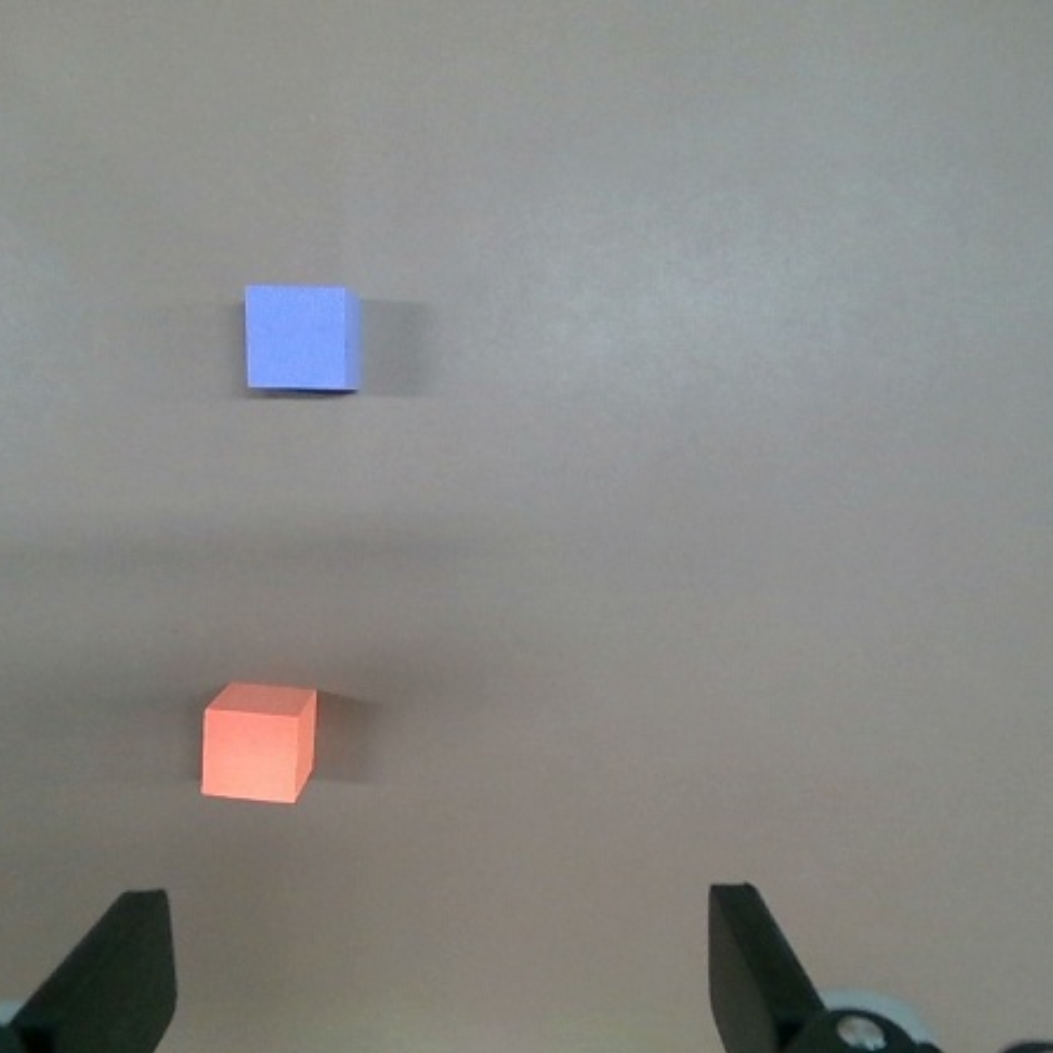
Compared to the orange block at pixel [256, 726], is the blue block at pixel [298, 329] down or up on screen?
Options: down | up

up

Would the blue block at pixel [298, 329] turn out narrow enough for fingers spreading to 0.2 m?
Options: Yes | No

Yes

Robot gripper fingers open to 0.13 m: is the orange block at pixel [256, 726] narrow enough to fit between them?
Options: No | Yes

Yes

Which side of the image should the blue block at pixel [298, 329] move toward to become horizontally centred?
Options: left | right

right

